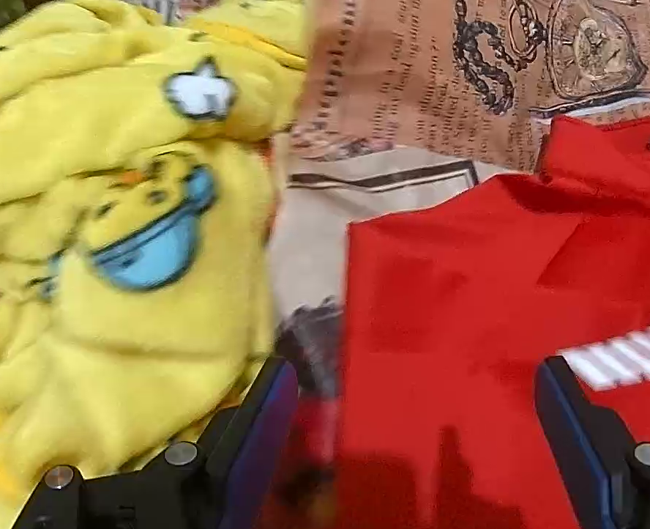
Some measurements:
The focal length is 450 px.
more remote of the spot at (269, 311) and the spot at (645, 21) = the spot at (645, 21)
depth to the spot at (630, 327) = 21.4 cm
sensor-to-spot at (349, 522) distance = 18.7 cm
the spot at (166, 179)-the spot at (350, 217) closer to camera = the spot at (166, 179)
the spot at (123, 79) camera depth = 22.9 cm
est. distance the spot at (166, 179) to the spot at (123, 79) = 9.2 cm
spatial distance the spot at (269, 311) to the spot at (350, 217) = 8.9 cm
